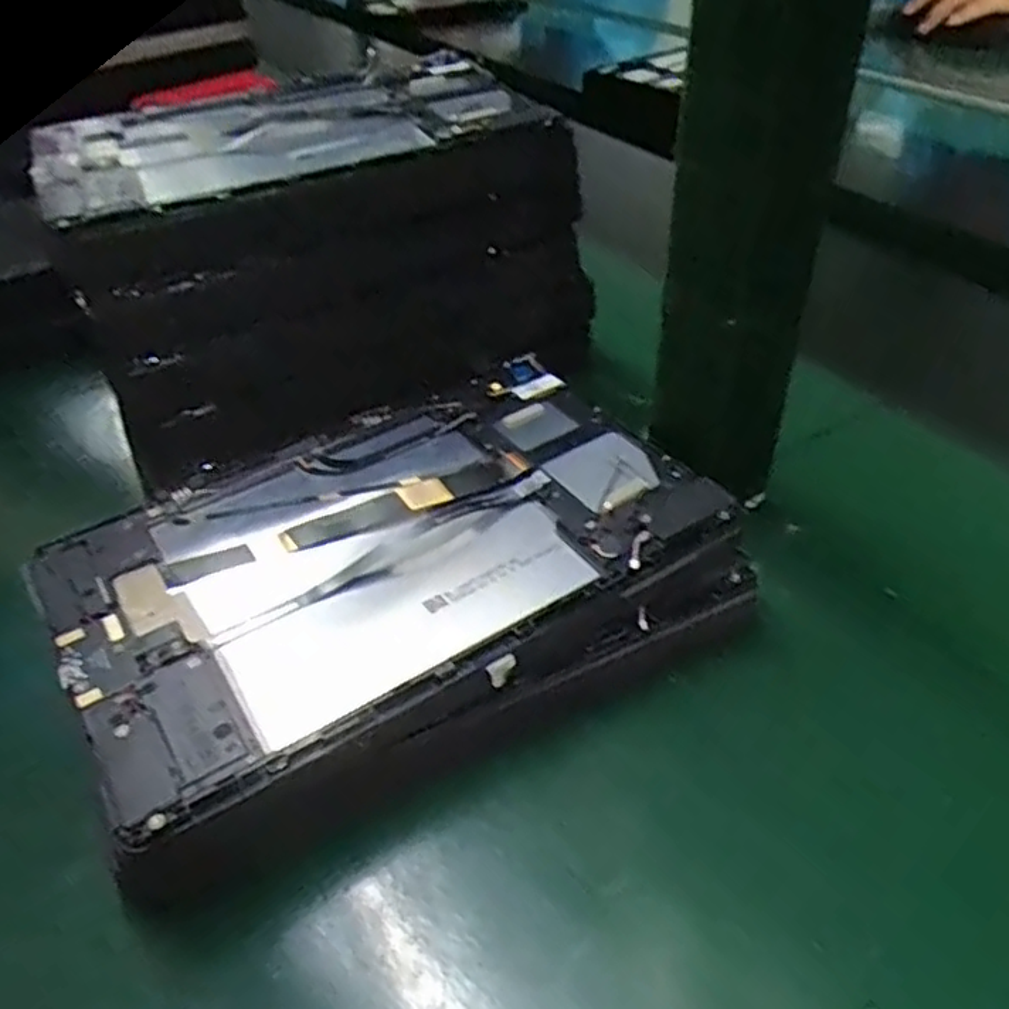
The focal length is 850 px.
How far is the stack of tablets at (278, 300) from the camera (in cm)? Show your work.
Edge pixels: (64, 283), (575, 141)
Physical size ≈ 28.7 cm
Size in pixels = √((575 - 64)² + (283 - 141)²) = 530 px
Distance from the camera = focal length × physical size / size in pixels = 850 × 28.7 / 530 = 46.0 cm
